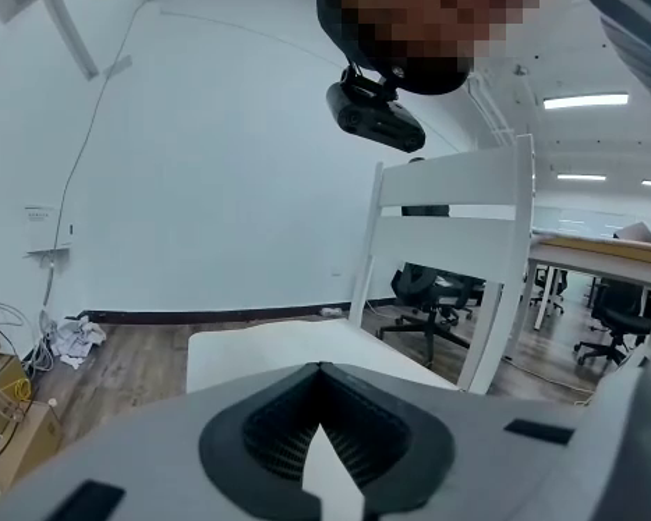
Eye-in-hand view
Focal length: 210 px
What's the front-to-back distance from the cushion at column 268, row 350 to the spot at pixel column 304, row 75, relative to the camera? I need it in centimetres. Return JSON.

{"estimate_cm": 88}

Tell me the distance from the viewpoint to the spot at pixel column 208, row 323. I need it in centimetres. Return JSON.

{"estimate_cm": 118}

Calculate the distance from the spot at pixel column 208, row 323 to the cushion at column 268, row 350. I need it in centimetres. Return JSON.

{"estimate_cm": 106}

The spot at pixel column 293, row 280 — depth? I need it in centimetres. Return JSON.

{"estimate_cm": 146}

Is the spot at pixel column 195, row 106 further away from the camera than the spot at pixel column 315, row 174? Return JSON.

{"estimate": false}

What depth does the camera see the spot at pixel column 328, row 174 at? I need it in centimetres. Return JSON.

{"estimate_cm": 147}

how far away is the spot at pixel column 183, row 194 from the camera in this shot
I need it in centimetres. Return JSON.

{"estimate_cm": 100}

